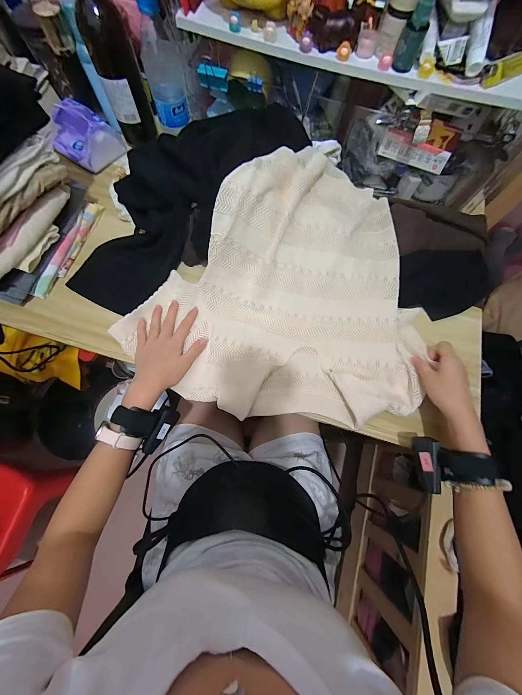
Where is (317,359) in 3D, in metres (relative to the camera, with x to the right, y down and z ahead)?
(0.096, 0.021, 0.447)

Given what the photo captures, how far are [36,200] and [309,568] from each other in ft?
2.266

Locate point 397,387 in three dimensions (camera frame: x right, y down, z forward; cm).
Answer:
(22.5, 6.6, 43.0)

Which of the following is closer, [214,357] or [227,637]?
[227,637]

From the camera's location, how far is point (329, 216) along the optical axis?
1.495 ft

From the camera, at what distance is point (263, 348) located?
1.472ft

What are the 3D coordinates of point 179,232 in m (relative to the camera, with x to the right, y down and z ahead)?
(-0.144, -0.205, 0.464)

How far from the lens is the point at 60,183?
1.389 feet

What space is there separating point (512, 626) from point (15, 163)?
0.791 meters

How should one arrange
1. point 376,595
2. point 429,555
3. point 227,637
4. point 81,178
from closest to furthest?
point 227,637
point 429,555
point 81,178
point 376,595

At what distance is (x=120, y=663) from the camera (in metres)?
0.166

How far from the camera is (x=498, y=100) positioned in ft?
1.274

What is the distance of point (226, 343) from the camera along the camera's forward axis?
44.6cm

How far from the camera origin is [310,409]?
1.379 ft

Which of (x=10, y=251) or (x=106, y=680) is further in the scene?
(x=10, y=251)

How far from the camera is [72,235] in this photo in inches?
18.99

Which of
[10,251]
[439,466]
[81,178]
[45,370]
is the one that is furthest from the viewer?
[45,370]

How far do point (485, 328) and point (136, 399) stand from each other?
89.8cm

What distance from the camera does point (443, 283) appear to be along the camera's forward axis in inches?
18.79

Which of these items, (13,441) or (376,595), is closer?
(376,595)

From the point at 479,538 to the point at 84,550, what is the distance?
1.445 feet

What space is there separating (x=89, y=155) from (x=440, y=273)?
28.61 inches

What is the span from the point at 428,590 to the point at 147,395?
59.0cm
